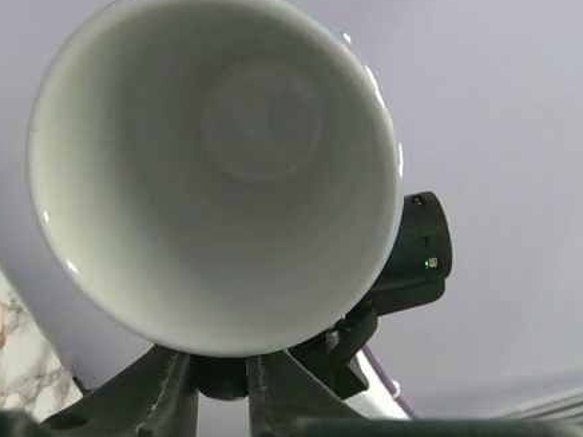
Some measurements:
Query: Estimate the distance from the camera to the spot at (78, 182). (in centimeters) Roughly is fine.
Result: 10 cm
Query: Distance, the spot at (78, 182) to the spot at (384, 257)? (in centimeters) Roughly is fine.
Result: 6 cm
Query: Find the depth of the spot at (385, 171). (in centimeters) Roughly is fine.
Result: 9 cm
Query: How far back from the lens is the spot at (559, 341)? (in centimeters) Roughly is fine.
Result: 78 cm
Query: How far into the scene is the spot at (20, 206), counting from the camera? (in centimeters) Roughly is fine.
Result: 68 cm
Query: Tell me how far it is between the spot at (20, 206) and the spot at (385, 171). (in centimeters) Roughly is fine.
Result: 71 cm
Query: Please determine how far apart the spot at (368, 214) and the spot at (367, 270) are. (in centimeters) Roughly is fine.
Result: 1 cm
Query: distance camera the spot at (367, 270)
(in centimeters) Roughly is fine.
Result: 9 cm
